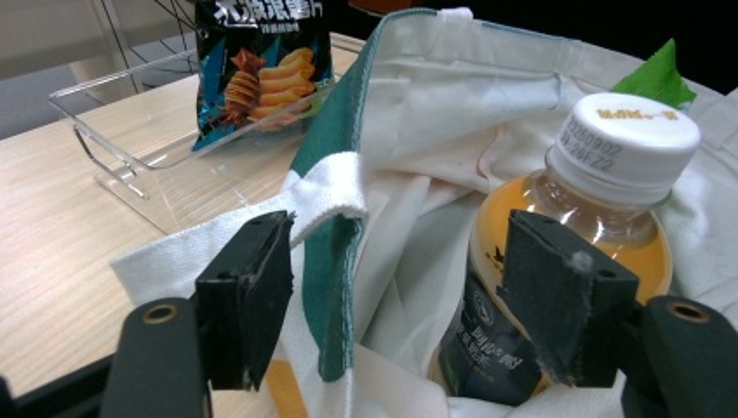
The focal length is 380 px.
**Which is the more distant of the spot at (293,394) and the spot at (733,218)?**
spot at (733,218)

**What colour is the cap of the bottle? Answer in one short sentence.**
The bottle's cap is white.

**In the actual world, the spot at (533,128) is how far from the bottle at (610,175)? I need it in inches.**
8.7

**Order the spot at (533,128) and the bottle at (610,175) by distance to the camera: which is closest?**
bottle at (610,175)

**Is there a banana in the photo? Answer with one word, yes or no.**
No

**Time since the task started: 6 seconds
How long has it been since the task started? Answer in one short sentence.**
It has been 6 seconds since the task started.

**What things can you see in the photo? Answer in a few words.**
Cloth bag, bottle, snack packet, clear tray, table, gripper jaws.

